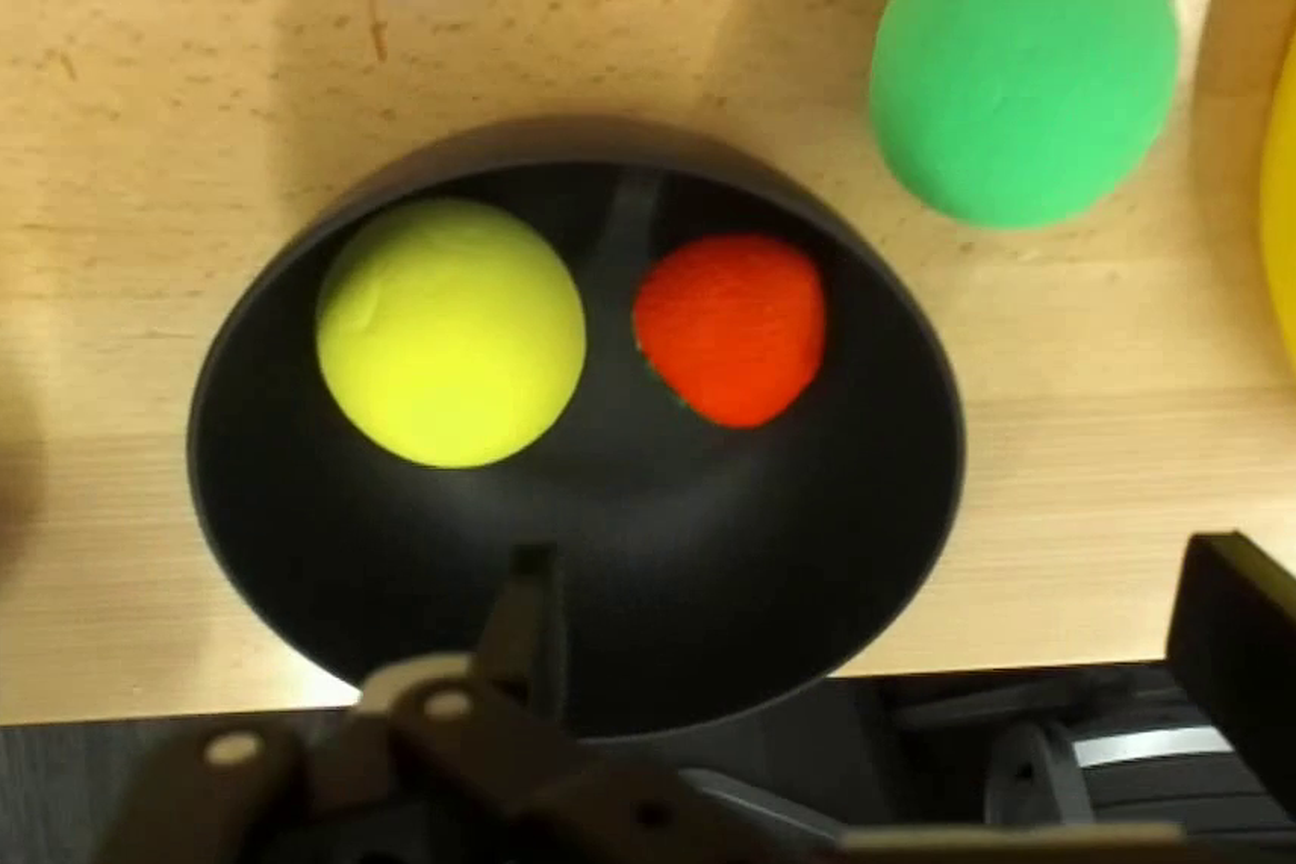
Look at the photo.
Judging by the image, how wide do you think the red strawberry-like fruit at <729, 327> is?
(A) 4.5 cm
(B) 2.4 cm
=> A
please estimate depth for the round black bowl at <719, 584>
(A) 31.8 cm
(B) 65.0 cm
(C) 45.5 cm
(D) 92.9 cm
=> A
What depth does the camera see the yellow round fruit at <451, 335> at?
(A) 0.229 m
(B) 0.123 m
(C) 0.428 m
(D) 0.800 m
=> A
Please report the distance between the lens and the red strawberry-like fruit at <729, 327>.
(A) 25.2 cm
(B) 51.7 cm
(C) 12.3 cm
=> A
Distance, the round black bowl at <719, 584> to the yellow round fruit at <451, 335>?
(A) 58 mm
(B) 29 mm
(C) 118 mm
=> C
